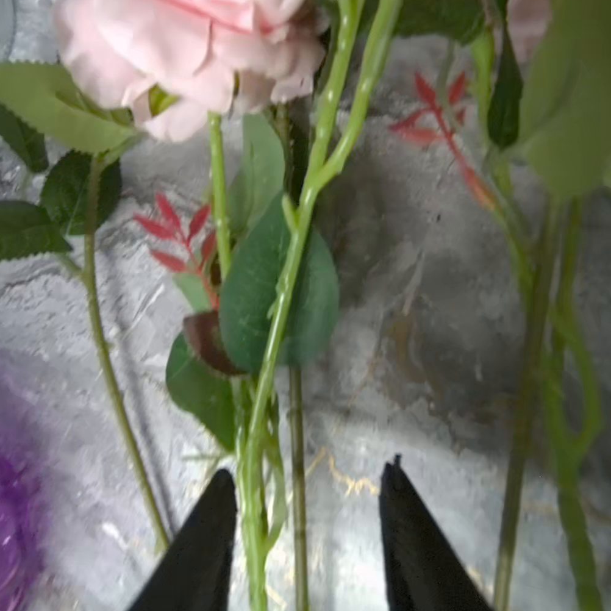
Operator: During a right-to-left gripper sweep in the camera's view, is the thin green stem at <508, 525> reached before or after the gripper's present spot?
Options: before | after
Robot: before
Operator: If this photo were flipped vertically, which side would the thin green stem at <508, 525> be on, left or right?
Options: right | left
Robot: right
